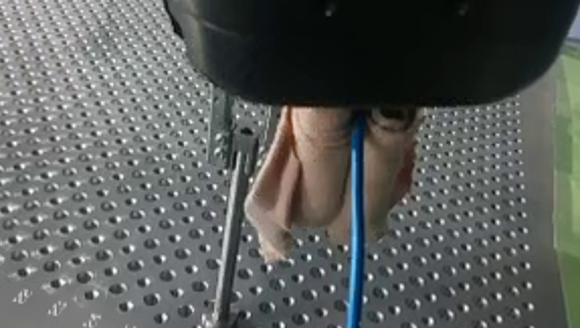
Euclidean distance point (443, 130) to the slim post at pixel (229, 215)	12.6 inches.
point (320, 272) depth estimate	14.9 inches.
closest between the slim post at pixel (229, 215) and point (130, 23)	The slim post at pixel (229, 215).
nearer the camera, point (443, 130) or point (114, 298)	Point (114, 298).
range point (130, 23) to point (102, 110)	7.0 inches.
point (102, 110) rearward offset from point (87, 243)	4.9 inches.
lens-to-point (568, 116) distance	24.5 inches.
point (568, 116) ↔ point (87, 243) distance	19.2 inches.
